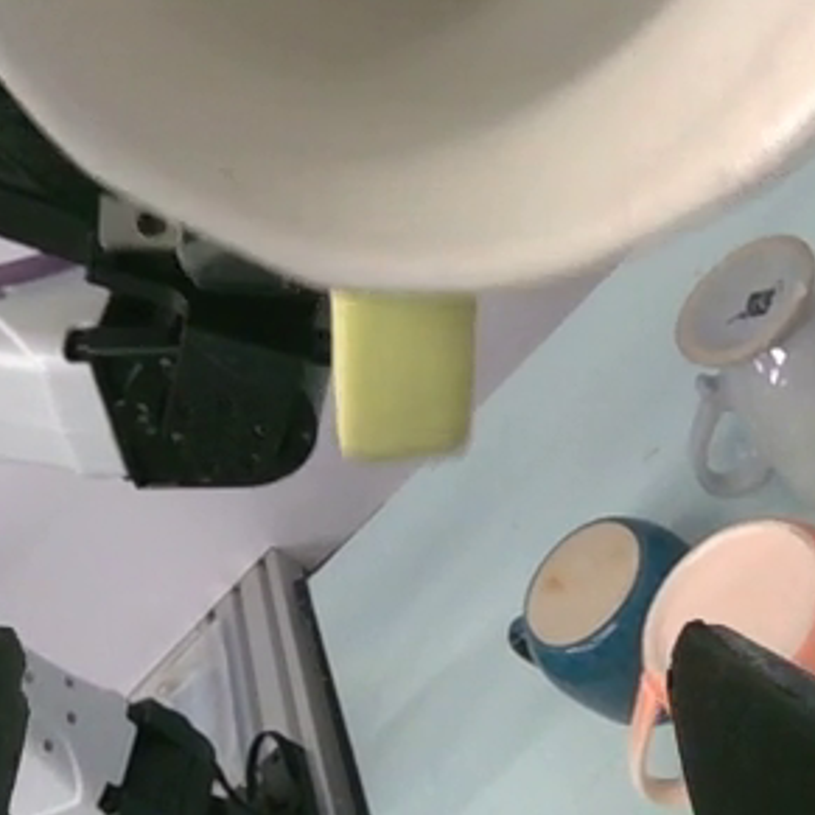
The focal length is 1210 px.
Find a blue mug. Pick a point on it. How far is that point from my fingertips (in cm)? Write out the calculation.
Where the fingertips would meet: pixel (347, 645), depth ≈ 14.9 cm
Blue mug: pixel (575, 628), depth ≈ 51.2 cm
Ahead = object depth - fingertip depth = 51.2 - 14.9 = 36.3 cm
Right of the fingertips ≈ 9.6 cm
Down from the fingertips ≈ 3.5 cm
Total distance = √(ahead² + right² + down²) = √(36.3² + 9.6² + 3.5²) = 37.7 cm
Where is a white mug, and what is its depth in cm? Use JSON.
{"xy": [435, 54], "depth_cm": 12.5}
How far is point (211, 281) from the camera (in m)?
0.338
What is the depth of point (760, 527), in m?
0.431
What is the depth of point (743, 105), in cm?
10.6
